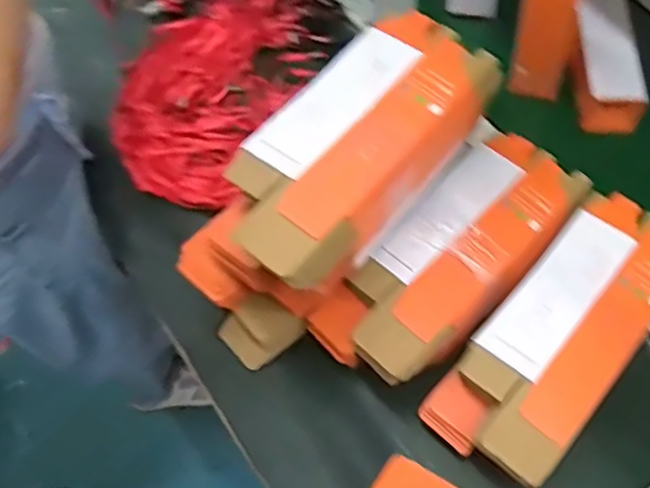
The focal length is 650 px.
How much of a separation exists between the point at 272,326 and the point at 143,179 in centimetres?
24.7

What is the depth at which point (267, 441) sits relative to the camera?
2.174 ft

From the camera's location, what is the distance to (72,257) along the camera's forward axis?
794 millimetres

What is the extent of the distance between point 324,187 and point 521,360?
226 mm

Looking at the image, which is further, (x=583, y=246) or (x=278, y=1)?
(x=278, y=1)

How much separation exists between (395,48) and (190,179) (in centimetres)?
28.7

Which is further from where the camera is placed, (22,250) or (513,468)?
(22,250)

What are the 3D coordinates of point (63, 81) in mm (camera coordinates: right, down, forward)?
(-341, -213, 970)

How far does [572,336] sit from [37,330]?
0.633m

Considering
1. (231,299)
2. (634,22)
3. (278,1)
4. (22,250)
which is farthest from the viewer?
(278,1)

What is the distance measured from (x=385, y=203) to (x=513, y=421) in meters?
0.221

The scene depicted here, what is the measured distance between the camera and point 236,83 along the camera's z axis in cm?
87.4

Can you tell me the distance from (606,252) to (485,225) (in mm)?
116

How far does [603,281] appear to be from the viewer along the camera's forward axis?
56.7 cm

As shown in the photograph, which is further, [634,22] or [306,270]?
[634,22]

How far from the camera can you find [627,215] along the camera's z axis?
600 millimetres

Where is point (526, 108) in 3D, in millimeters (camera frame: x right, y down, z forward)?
(300, -198, 950)

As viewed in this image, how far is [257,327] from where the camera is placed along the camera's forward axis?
66.2 cm

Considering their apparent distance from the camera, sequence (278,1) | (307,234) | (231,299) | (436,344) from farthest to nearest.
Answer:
(278,1)
(231,299)
(436,344)
(307,234)

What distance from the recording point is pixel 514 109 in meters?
0.955

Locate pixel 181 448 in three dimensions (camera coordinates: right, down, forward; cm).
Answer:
(-26.6, 39.2, 127.9)

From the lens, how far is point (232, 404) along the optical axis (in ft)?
2.188

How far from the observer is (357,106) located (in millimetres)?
612
